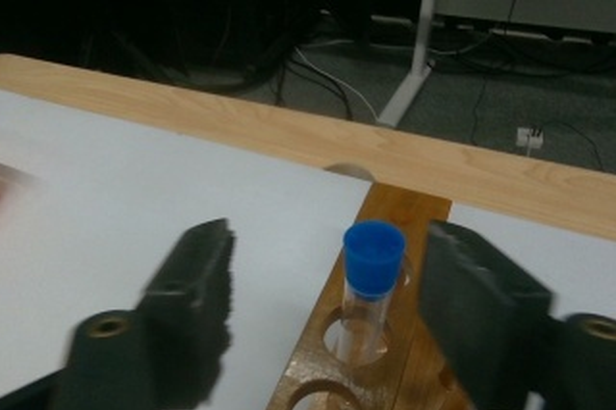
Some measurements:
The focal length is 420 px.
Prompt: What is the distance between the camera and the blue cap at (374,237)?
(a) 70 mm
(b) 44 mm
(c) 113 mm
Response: c

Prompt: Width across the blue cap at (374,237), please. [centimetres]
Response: 1.5 cm

